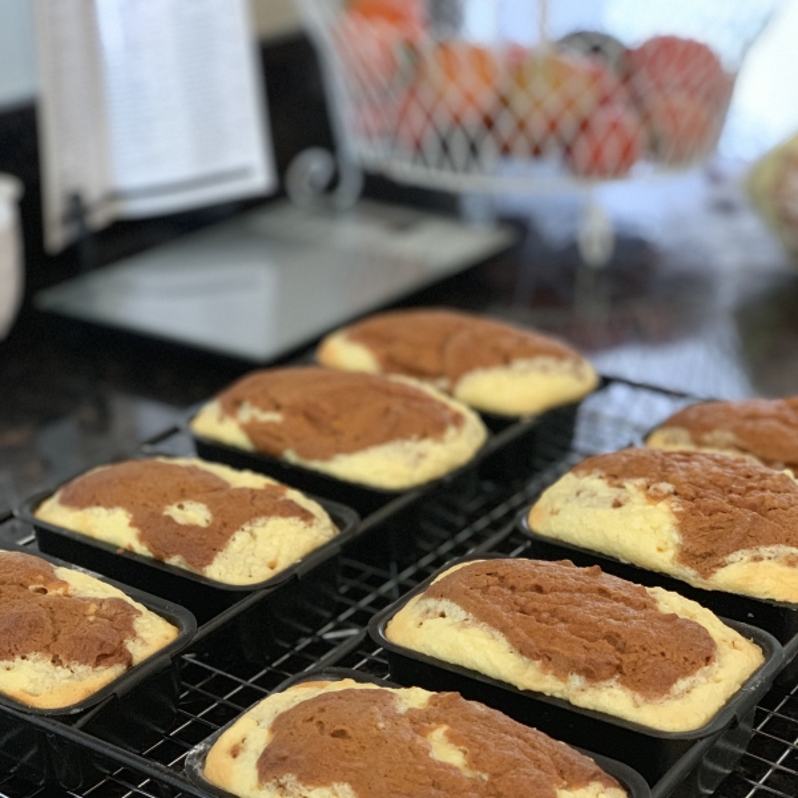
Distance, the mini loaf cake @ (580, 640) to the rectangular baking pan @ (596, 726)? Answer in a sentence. I get 30mm.
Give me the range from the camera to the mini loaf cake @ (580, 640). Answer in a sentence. I'd estimate 637mm.
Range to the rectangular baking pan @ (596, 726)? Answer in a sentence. The depth is 623mm.
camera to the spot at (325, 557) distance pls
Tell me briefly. Somewhere near 718mm.
